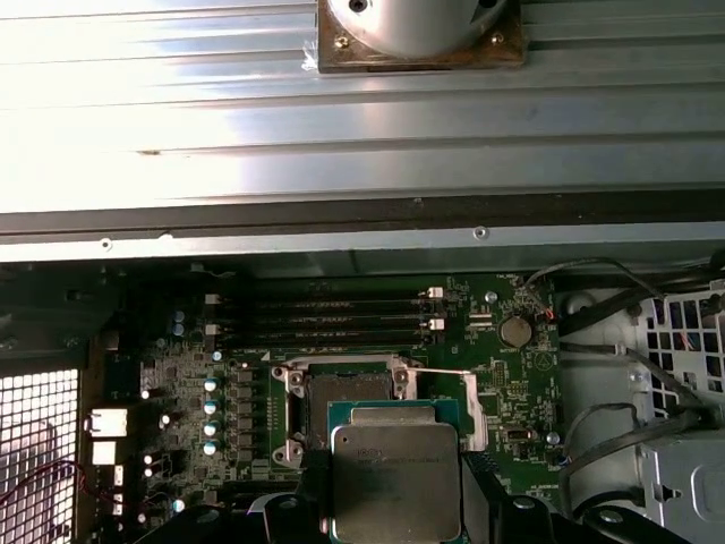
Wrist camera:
Looking at pixel (503, 136) and pixel (37, 314), what sits nearer the lens is pixel (37, 314).
The scene depth at pixel (162, 33) is 35.9 centimetres.
The z-distance from the camera to pixel (263, 391) is 30.3 centimetres.
Measured point to point, pixel (231, 117) and pixel (263, 391) are 21.1 centimetres apart.
From the lens, pixel (256, 358) is about 30.6 centimetres away.
The distance from the camera to pixel (231, 117) is 34.9 centimetres.
Along the camera's viewing axis, pixel (693, 24) is 34.6 centimetres out.
Pixel (162, 33) lies at a distance from pixel (256, 358) of about 27.4 centimetres.
